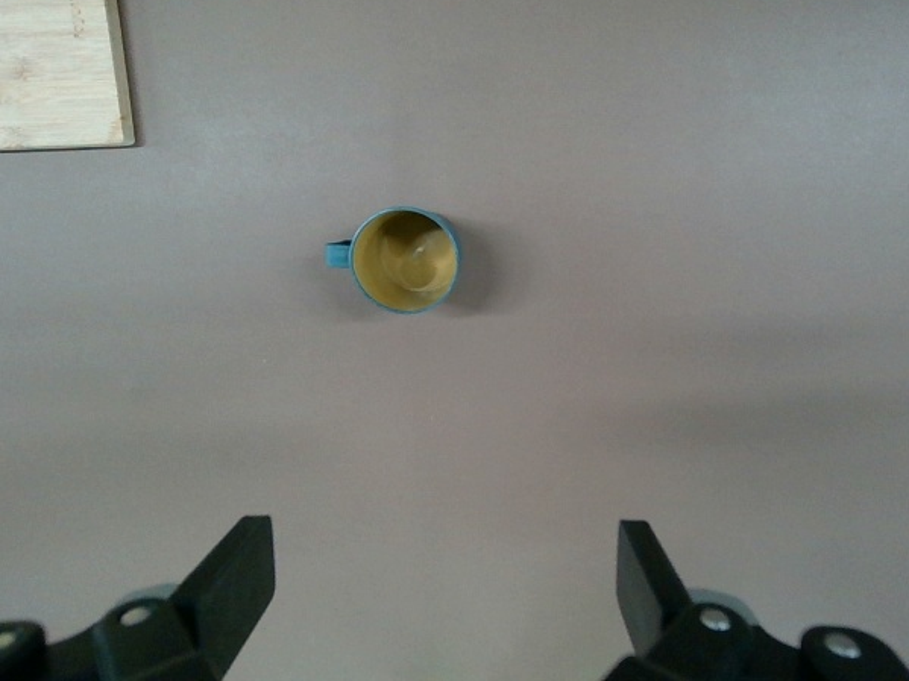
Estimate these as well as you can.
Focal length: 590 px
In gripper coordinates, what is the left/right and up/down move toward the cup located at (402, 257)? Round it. left: 7 cm, up: 7 cm
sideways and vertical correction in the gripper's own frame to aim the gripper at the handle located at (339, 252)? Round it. left: 10 cm, up: 8 cm
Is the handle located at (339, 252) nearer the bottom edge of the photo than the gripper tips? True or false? false
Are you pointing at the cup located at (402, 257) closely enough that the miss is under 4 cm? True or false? false
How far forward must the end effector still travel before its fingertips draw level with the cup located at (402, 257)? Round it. 39 cm
